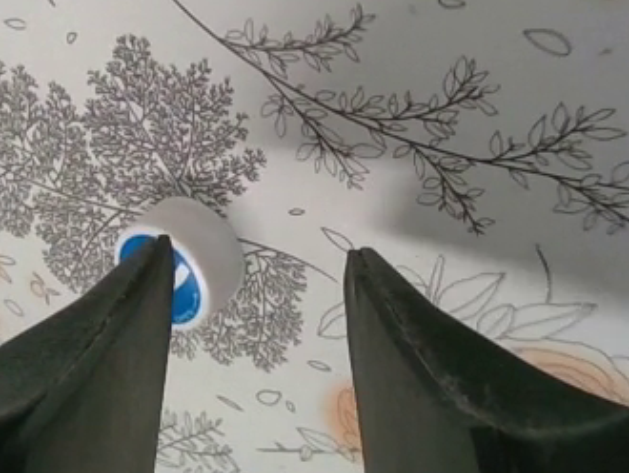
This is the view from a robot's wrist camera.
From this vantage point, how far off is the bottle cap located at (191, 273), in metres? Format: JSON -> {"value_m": 0.175}
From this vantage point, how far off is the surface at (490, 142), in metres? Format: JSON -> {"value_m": 0.140}
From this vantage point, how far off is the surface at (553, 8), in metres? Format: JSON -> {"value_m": 0.123}
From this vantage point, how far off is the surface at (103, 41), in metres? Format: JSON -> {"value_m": 0.172}
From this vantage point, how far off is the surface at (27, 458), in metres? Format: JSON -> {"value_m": 0.059}
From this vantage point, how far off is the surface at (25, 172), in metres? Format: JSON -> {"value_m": 0.209}
